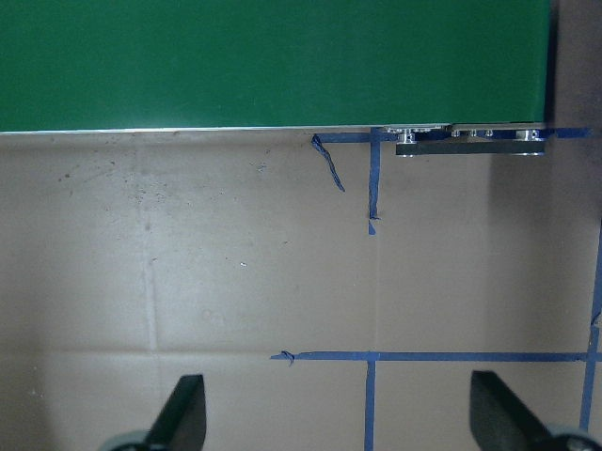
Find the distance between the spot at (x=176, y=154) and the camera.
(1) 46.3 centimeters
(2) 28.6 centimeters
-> (1)
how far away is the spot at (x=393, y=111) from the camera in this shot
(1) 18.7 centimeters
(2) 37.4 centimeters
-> (2)
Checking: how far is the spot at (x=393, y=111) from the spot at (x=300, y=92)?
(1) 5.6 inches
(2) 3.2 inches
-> (2)
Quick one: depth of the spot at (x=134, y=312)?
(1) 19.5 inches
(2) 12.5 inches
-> (1)
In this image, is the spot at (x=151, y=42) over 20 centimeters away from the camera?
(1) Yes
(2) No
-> (1)
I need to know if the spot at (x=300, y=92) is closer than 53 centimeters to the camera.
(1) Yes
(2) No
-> (1)
